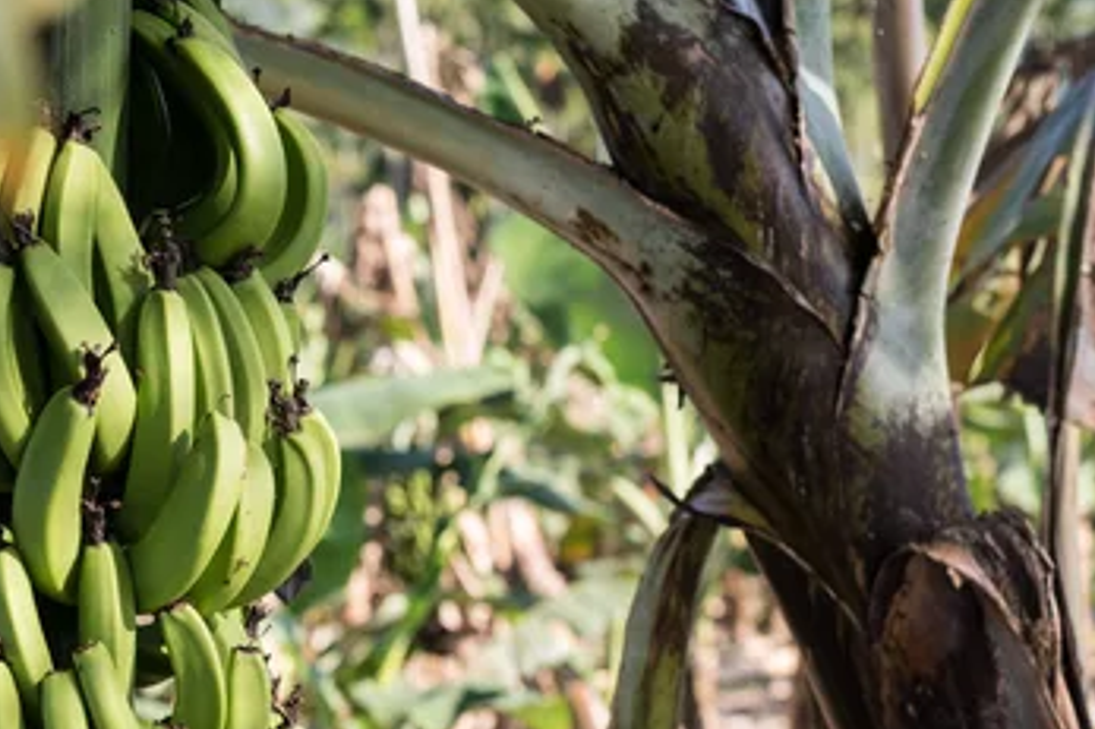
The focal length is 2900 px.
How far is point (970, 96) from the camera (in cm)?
217.8
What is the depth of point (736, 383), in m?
2.213
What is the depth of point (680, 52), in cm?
215.0
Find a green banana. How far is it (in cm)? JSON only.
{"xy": [159, 405], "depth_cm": 186.6}
